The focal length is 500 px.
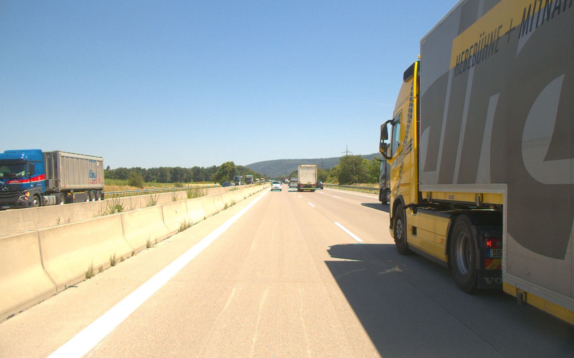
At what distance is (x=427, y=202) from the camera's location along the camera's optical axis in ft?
29.3

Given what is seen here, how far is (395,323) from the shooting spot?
5.43m

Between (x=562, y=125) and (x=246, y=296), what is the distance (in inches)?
163

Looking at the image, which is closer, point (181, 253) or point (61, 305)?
point (61, 305)

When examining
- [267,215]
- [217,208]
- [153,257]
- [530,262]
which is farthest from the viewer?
[217,208]

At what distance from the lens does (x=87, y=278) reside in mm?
7684

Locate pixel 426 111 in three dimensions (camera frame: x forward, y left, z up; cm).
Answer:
(898, -252, 116)

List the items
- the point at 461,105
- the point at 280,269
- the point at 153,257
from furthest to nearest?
the point at 153,257 > the point at 280,269 > the point at 461,105

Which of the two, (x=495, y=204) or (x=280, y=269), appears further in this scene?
(x=280, y=269)

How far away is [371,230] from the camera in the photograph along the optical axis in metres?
15.6

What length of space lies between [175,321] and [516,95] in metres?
4.46

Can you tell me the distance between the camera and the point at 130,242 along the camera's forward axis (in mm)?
10348

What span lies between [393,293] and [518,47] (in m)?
3.34

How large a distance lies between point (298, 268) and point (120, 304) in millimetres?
3383

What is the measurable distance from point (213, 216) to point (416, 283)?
14.9 m

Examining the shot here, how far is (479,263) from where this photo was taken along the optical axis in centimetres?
670

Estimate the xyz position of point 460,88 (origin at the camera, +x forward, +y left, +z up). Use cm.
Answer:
(726, -254, 127)

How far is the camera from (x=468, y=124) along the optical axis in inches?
274

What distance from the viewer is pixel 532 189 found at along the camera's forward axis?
526 cm

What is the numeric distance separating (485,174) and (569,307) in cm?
220

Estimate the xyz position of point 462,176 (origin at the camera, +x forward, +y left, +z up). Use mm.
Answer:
(7168, -2542, 35)

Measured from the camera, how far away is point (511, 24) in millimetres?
5682

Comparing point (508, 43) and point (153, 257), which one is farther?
point (153, 257)
